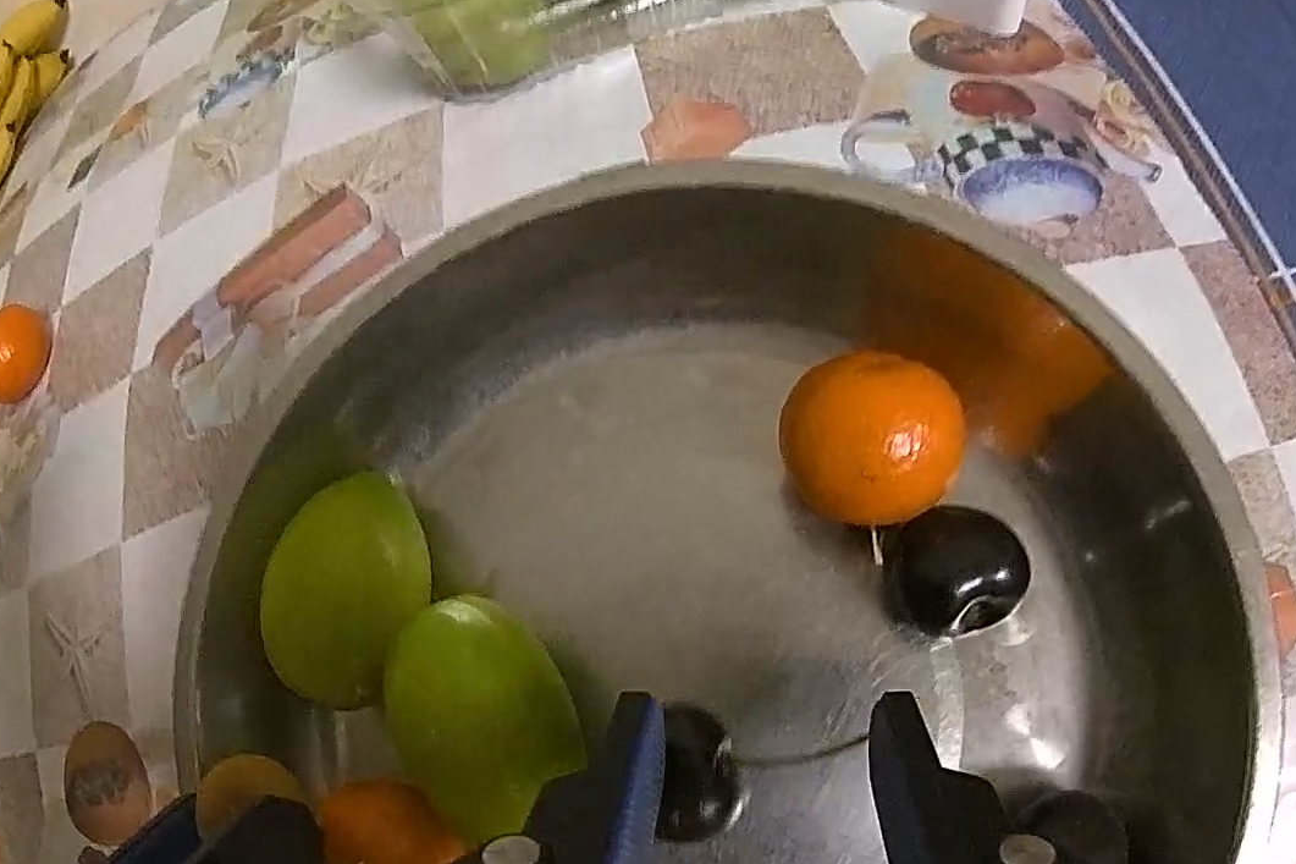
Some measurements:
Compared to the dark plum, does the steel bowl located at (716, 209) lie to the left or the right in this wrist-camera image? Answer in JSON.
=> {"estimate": "left"}
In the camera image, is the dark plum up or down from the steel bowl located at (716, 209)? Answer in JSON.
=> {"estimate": "down"}
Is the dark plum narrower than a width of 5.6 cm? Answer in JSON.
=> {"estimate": true}
